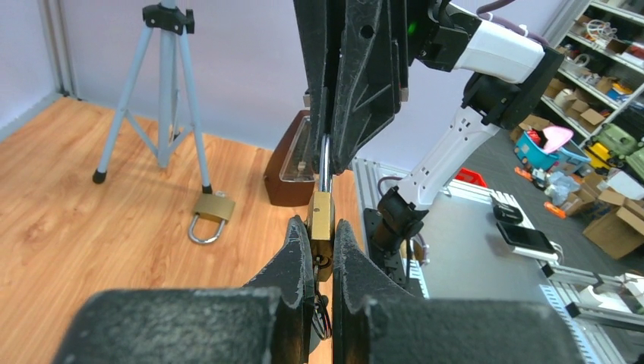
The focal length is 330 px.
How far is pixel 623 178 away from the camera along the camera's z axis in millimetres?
2939

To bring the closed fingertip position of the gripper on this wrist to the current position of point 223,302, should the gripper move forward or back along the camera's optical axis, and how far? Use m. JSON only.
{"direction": "back", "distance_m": 0.116}

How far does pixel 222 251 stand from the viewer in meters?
0.58

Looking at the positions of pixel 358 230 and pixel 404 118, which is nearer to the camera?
pixel 358 230

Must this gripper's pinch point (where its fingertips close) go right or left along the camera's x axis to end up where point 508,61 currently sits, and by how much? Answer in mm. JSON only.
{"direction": "right", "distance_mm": 230}

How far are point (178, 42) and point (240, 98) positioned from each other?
299 mm

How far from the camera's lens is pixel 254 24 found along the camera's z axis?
0.70 metres

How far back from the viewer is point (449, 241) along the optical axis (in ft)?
2.65

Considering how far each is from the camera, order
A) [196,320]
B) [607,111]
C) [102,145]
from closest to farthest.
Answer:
[196,320], [102,145], [607,111]

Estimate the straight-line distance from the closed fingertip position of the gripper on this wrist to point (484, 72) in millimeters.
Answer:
369

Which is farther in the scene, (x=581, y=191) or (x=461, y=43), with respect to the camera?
(x=581, y=191)

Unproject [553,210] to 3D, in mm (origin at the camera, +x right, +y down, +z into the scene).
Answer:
(2068, 233, 2985)

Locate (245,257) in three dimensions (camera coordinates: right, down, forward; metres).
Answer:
(-0.146, 0.129, 0.583)

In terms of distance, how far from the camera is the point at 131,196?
59.8 centimetres

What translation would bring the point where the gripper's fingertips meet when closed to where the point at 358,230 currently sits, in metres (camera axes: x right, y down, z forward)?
(0.068, 0.085, 0.583)

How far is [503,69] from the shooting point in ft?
1.38

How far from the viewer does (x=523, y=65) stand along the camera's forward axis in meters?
0.43

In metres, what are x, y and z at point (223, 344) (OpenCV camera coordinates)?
(-0.010, 0.015, 0.031)

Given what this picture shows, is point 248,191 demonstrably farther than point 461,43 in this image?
Yes

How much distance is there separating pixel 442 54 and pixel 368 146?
0.62 m

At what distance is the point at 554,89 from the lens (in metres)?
4.33

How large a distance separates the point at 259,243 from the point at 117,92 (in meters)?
0.54

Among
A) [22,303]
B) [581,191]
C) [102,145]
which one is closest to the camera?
[22,303]

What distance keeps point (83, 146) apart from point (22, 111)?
158mm

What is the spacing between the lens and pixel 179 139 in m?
0.65

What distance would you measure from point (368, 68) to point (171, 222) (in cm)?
51.1

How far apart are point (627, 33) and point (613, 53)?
31.4cm
